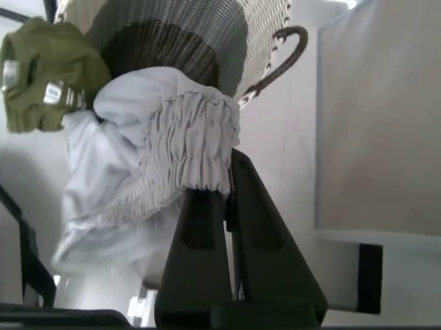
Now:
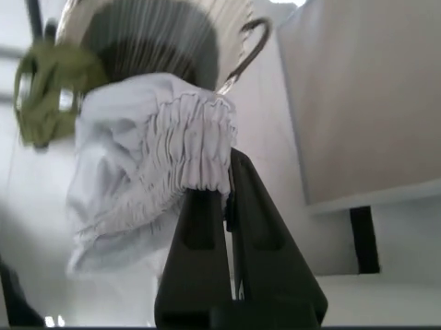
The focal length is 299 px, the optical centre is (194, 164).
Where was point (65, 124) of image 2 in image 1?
[50, 120]
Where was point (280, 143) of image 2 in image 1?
[299, 157]
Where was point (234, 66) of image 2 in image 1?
[258, 78]
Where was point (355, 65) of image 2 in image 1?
[400, 88]
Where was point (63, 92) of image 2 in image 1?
[49, 85]
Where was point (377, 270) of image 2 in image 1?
[378, 311]
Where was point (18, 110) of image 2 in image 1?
[4, 93]
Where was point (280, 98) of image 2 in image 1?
[309, 107]
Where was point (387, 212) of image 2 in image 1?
[398, 253]
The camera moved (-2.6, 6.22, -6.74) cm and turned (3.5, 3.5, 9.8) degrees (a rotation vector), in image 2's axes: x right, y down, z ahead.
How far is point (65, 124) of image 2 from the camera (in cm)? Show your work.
Match in image 1: (50, 120)
Lens distortion: small
Corrected for the turn = (50, 120) rotated by (-3.5, -3.5, -9.8) degrees = (24, 165)
Disparity in x = 24 - 65 = -41 px
Pixels from centre = 24 - 194 = -170 px
Depth = (focal length * move right - pixels from centre * move ahead) / disparity = (299 * (-2.6) - (-170) * (-6.74)) / (-41) = (-777.4 - 1145.8) / (-41) = -1923.2 / (-41) = 46.9 cm
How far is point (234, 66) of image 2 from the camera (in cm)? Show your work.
Match in image 1: (258, 78)
Lens distortion: small
Corrected for the turn = (258, 78) rotated by (-3.5, -3.5, -9.8) degrees = (225, 90)
Disparity in y = 90 - 66 = 24 px
Pixels from centre = 90 - 164 = -74 px
Depth = (focal length * move down - pixels from centre * move ahead) / disparity = (299 * 6.22 - (-74) * (-6.74)) / 24 = (1859.78 - 498.76) / 24 = 1361.02 / 24 = 56.7 cm
